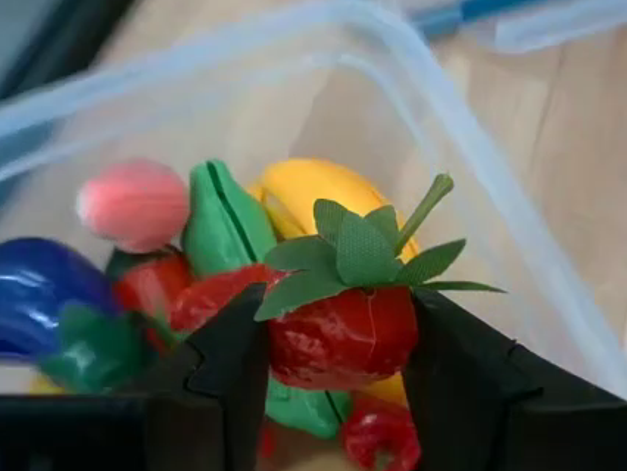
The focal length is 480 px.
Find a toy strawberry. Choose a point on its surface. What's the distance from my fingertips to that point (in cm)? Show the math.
Where the fingertips would meet: pixel (337, 305), depth ≈ 11.0 cm
Toy strawberry: pixel (336, 309), depth ≈ 8.1 cm
Forward = object depth - fingertip depth = 8.1 - 11.0 = -2.9 cm
Right of the fingertips ≈ -0.3 cm
Down from the fingertips ≈ -0.4 cm
Straight-line distance = √(forward² + right² + down²) = √((-2.9)² + (-0.3)² + (-0.4)²) = 2.9 cm
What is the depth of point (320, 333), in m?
0.08
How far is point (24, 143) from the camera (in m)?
0.20
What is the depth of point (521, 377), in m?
0.06
